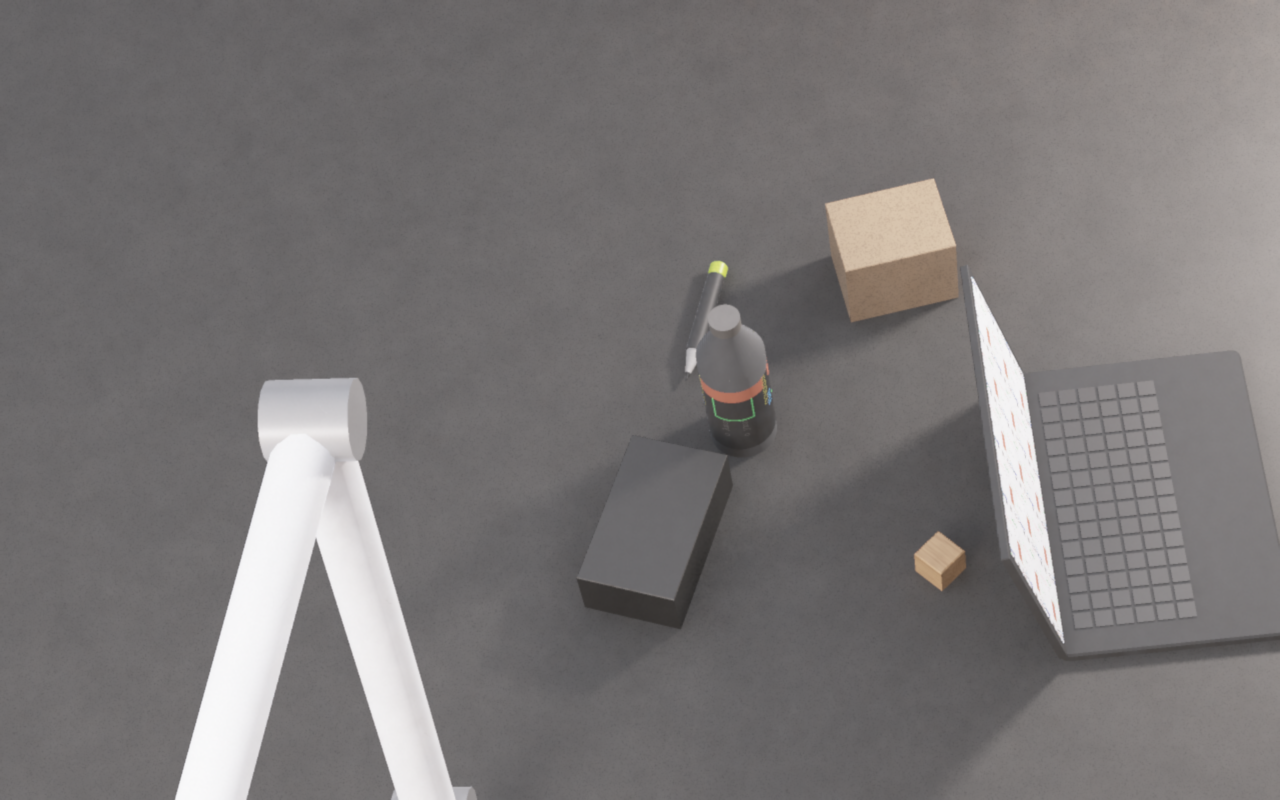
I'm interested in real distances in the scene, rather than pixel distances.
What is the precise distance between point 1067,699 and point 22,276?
1205mm

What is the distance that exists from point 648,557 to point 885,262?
0.384 meters

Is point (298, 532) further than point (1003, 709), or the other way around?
point (1003, 709)

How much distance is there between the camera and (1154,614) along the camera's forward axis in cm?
250.9

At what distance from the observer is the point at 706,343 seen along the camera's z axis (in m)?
2.566

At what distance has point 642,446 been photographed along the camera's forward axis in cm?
263.0

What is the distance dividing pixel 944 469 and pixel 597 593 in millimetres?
360

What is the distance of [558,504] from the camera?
8.770 feet

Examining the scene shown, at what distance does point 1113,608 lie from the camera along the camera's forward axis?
8.261 feet

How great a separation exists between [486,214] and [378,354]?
20.1 centimetres

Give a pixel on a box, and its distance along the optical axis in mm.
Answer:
(655, 531), 2575 mm

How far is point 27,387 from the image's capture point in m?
2.837

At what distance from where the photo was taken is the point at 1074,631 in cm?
251.0

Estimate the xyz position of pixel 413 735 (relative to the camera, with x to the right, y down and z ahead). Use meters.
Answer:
(-0.184, 0.273, 2.224)

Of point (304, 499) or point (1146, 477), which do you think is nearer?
point (304, 499)

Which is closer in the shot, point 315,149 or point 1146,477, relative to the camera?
point 1146,477

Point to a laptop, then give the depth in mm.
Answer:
[1128, 497], 2580 mm

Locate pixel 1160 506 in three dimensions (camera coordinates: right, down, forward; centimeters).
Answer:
(48.9, 10.0, 257.0)

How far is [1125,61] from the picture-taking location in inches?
113.84
